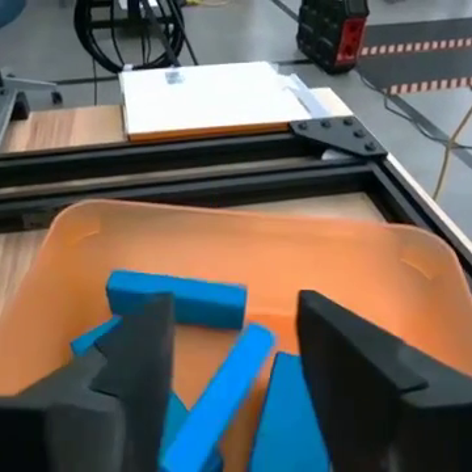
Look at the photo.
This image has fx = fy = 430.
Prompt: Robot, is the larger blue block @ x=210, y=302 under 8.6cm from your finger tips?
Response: no

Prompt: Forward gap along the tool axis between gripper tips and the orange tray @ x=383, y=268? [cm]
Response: 10.7cm

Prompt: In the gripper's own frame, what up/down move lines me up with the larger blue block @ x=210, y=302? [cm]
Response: down 5.3cm

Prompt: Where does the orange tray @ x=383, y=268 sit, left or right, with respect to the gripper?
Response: right

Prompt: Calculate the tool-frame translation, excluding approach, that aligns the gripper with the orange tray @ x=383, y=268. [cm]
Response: right 8.9cm; down 3.7cm

